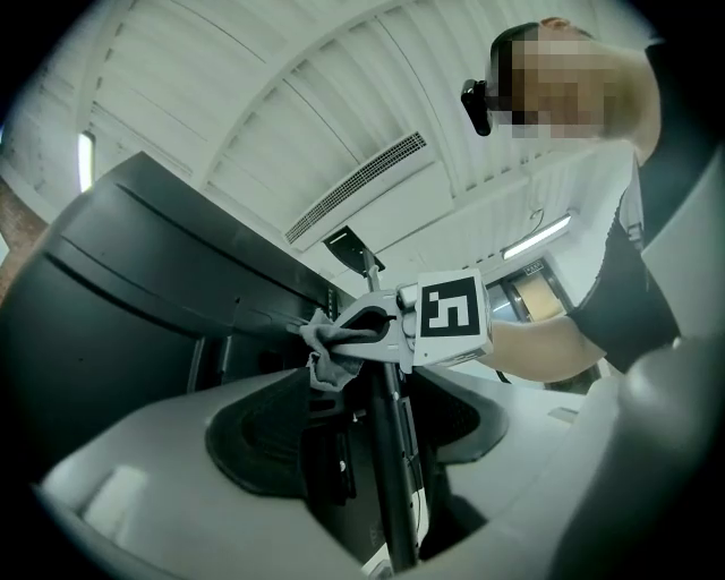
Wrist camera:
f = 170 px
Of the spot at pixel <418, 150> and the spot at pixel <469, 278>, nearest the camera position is the spot at pixel <469, 278>.
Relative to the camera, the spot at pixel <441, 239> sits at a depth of 215.3 centimeters.
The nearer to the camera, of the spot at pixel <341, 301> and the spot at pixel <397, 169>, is the spot at pixel <341, 301>.
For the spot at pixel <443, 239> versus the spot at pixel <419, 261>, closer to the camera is the spot at pixel <443, 239>.
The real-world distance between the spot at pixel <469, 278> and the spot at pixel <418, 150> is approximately 125.3 centimeters.
